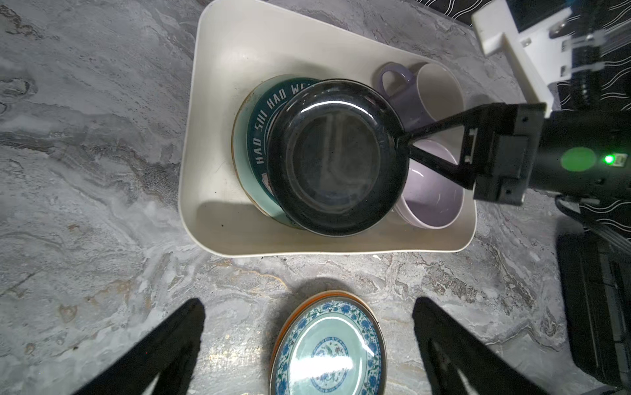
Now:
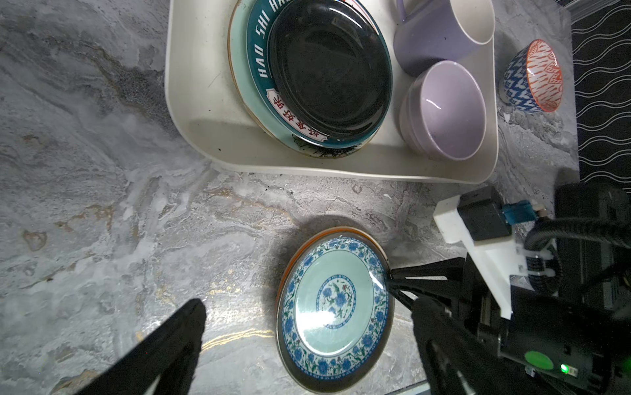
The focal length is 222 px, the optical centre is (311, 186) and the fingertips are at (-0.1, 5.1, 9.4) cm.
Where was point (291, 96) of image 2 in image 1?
[283, 178]
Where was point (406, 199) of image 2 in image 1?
[395, 259]
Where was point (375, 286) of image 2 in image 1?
[368, 349]
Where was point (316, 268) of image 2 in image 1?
[310, 330]
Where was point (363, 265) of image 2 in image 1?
[357, 327]
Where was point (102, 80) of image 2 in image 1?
[131, 175]
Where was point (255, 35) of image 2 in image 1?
[254, 130]
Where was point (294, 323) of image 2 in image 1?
[287, 386]
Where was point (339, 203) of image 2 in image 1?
[330, 266]
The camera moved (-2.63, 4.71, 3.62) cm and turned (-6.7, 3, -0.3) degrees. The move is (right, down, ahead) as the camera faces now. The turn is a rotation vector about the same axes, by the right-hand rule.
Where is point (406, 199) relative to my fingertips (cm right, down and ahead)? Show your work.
In image 1: (395, 259)
Lens distortion: small, but non-square pixels can throw off triangulation
Depth ≈ 32.1 cm
Right of the camera = (x - centre x) * depth / focal length = (406 - 311) * 32.1 / 222 = 13.7 cm
Down from the camera = (y - centre y) * depth / focal length = (199 - 186) * 32.1 / 222 = 1.9 cm
From the fingertips = (right, down, depth) - fingertips = (13.7, 1.9, 32.1) - (-0.1, 5.1, 9.4) = (13.8, -3.2, 22.7) cm
Would closing now pinch that exact spot? no
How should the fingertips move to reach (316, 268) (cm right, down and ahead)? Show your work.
In image 1: (310, 330)
Lens distortion: small, but non-square pixels can throw off triangulation
Depth ≈ 24.8 cm
Right of the camera ≈ 0.6 cm
Down from the camera ≈ 8.6 cm
From the fingertips = (right, down, depth) - fingertips = (0.6, 8.6, 24.8) - (-0.1, 5.1, 9.4) = (0.7, 3.5, 15.4) cm
Would closing now pinch that exact spot? no
